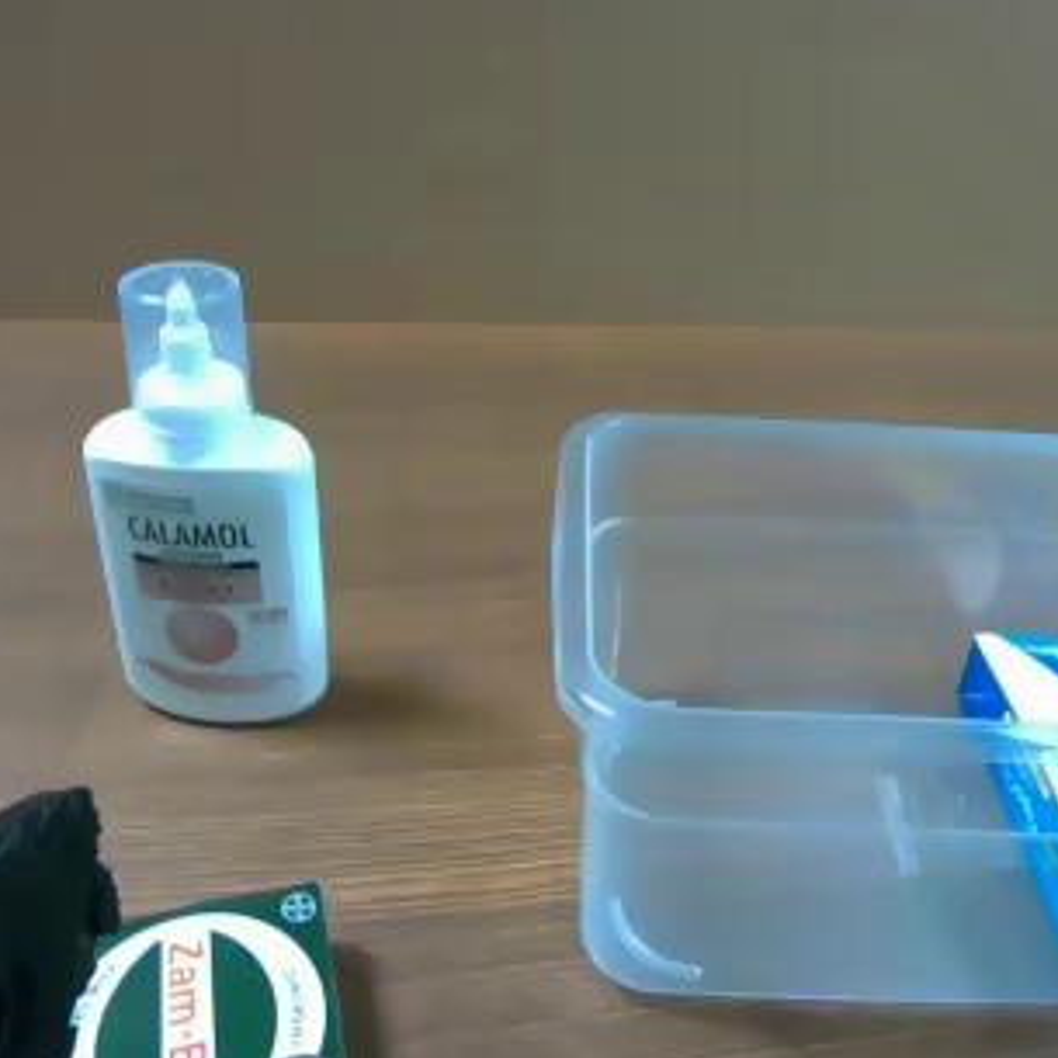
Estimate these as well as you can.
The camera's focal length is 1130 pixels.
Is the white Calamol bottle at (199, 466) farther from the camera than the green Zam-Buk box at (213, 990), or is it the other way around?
The white Calamol bottle is farther.

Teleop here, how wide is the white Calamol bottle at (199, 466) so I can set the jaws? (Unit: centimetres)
About 5.9 cm across.

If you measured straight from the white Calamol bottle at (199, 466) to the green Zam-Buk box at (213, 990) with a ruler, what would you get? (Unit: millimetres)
That's roughly 127 mm.

